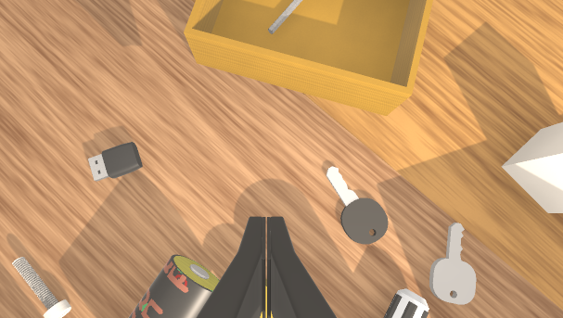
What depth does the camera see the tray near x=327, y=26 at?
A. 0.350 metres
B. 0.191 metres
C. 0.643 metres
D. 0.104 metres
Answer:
B. 0.191 metres
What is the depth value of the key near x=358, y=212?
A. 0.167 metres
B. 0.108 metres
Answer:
A. 0.167 metres
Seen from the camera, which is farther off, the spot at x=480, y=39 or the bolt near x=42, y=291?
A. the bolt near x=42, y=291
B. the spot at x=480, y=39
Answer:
B. the spot at x=480, y=39
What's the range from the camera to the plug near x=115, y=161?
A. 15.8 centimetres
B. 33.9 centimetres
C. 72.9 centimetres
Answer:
A. 15.8 centimetres
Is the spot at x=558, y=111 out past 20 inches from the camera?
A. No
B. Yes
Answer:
A. No
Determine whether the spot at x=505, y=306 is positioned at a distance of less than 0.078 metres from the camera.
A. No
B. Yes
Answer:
A. No
